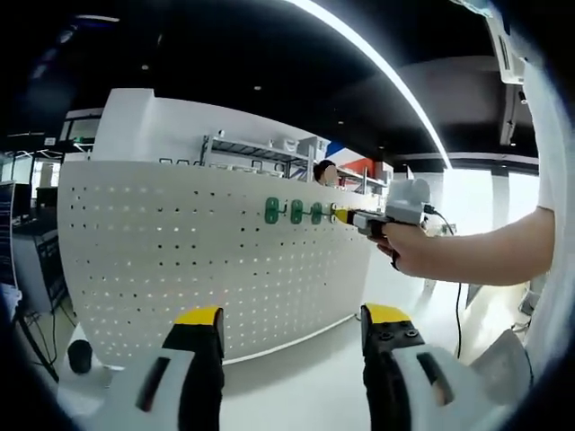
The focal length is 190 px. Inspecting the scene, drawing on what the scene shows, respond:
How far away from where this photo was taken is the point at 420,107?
180.4 cm

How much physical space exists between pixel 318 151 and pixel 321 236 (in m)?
2.935

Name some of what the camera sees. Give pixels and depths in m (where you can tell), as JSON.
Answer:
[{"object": "black cable", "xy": [457, 313]}, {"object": "white pegboard mounting plate", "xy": [180, 260], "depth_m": 0.237}]

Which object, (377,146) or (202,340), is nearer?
(202,340)

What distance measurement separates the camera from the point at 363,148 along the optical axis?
4.101 metres

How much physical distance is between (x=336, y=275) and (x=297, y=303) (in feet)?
0.403

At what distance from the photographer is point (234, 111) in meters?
2.586

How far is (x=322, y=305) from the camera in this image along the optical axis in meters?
0.430

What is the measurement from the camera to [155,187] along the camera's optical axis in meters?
0.207

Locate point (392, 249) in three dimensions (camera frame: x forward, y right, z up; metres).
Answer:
(0.319, 0.191, -0.056)

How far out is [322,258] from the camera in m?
0.402

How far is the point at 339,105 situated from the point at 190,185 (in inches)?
122.28

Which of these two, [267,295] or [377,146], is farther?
[377,146]

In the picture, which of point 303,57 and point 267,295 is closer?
point 267,295

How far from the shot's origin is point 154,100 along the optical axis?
70.39 inches

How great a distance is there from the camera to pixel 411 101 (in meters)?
1.720

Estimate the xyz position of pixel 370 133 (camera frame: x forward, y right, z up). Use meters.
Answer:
(3.384, 1.648, 1.778)

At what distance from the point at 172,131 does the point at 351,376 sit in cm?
301.6
